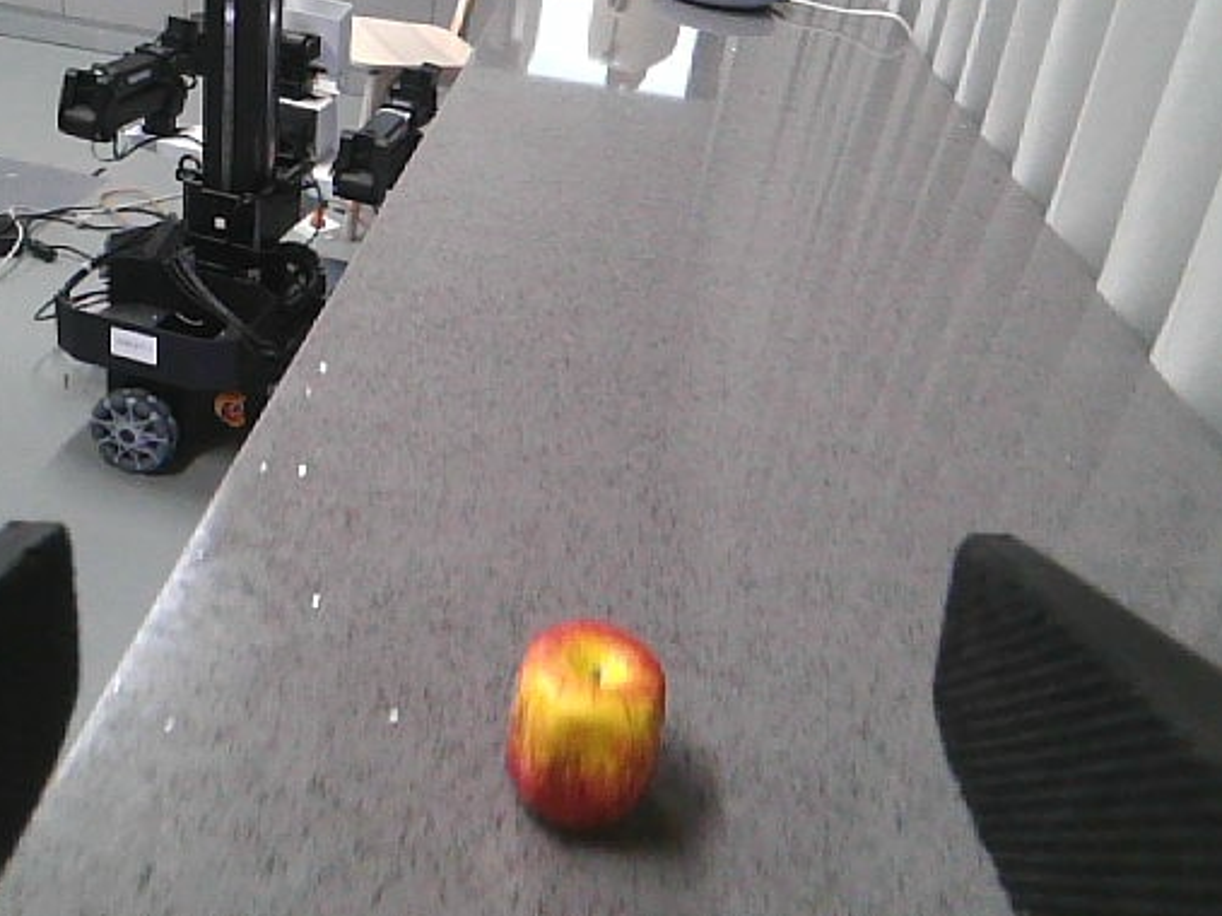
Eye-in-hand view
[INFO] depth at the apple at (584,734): 47.2 cm
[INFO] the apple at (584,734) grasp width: 6.0 cm
